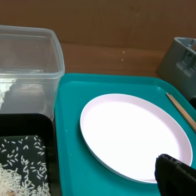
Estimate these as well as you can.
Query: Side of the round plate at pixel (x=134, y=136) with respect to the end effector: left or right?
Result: Right!
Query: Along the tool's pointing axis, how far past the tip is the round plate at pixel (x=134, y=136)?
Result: Close to 181 mm.
